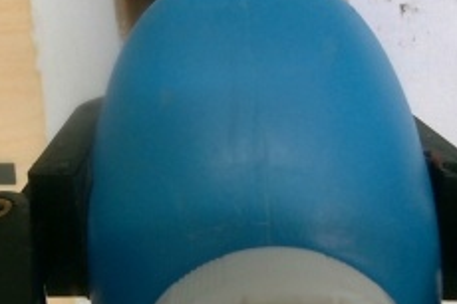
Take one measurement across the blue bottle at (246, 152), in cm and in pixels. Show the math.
Actual span ~ 6.0 cm
Endpoints: (94, 152), (422, 152)
Span in pixels = 422 - 94 = 328 px
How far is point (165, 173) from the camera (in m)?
0.070
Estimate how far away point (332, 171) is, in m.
0.068
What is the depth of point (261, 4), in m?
0.085
